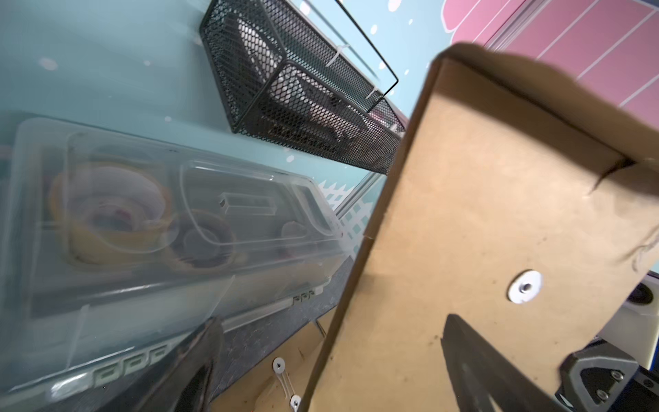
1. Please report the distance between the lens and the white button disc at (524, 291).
15.4 cm.
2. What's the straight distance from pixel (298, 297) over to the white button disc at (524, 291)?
33.5 cm.
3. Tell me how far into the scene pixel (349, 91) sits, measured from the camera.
45.3 cm.
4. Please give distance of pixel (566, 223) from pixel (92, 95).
46.4 cm.
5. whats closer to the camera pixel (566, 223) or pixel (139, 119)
Pixel (566, 223).
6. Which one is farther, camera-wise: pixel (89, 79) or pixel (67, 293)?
Pixel (89, 79).
